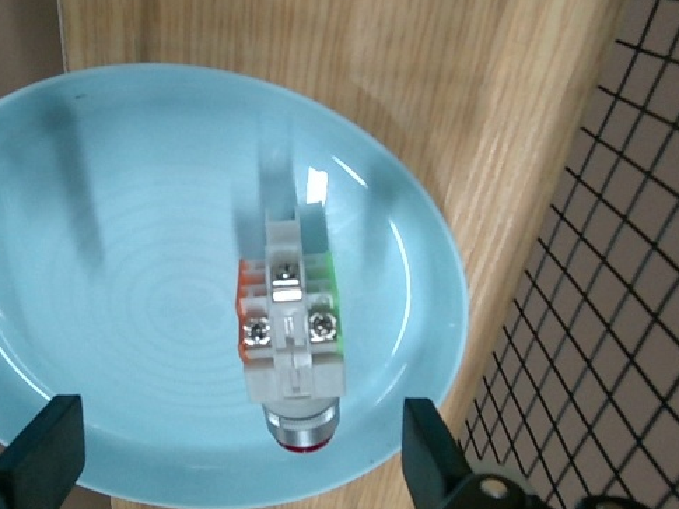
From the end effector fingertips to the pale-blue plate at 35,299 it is 9.1 cm.
